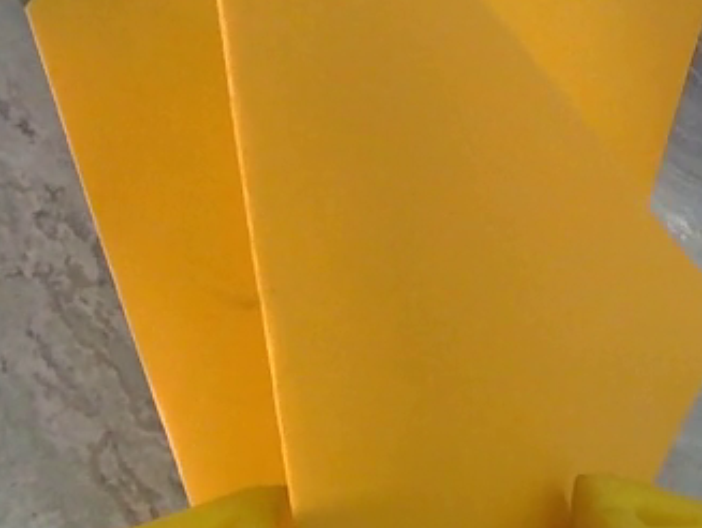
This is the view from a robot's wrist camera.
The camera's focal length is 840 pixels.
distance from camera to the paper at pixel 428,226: 89 millimetres
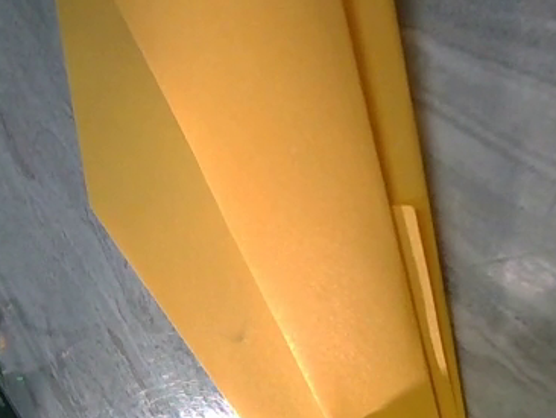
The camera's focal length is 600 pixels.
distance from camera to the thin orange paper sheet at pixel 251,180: 93 millimetres
